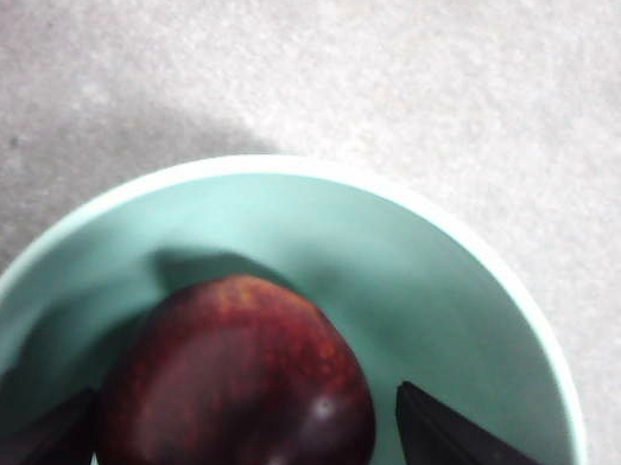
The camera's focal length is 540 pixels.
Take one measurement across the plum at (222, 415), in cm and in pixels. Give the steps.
Physical size ≈ 5.5 cm
Edge pixels: (102, 415), (374, 415)
Size in the image = 374 - 102 = 272 px
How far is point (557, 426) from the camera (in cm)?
10.7
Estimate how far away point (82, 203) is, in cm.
15.4
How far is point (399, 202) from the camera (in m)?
0.104
